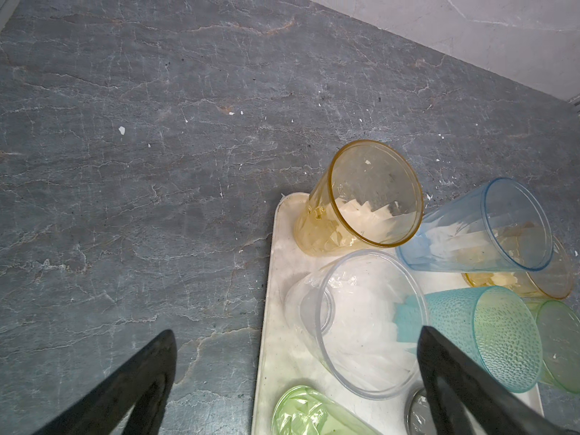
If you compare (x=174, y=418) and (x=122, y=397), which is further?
(x=174, y=418)

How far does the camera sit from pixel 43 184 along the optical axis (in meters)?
0.258

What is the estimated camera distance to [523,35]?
1.580 ft

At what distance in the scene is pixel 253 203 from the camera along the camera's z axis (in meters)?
0.308

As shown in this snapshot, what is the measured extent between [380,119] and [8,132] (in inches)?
18.67

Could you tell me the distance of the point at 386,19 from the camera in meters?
0.472

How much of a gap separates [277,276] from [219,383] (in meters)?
0.112

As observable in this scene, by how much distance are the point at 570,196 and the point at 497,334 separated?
0.505 m

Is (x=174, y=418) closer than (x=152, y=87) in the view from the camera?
Yes

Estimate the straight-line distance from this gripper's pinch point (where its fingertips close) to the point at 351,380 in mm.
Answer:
79

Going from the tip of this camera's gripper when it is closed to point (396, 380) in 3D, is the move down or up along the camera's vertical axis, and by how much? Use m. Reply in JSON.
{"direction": "down", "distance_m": 0.051}

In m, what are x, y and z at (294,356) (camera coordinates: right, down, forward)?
(0.005, 0.141, 0.270)

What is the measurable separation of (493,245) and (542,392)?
0.306 meters

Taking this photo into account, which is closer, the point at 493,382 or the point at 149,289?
the point at 493,382

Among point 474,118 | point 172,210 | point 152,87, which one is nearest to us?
point 172,210

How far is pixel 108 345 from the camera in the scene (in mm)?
237

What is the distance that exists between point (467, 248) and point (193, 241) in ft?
0.932

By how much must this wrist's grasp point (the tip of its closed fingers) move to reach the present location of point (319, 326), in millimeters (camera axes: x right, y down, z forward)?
(15, 14, 52)

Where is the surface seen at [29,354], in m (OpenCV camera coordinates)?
(-0.224, 0.110, 0.222)

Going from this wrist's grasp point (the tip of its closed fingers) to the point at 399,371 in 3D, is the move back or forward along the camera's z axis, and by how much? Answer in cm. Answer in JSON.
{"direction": "forward", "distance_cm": 6.7}

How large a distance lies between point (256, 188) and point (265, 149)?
2.24 inches

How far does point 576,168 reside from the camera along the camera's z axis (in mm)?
516

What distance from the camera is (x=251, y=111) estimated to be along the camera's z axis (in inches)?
13.49

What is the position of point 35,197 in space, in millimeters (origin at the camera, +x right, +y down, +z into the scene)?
(-255, -19, 253)

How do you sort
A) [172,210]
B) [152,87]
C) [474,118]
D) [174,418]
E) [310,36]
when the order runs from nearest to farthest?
[174,418] < [172,210] < [152,87] < [310,36] < [474,118]

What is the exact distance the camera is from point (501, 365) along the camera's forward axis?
0.203 metres

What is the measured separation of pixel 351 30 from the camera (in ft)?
1.458
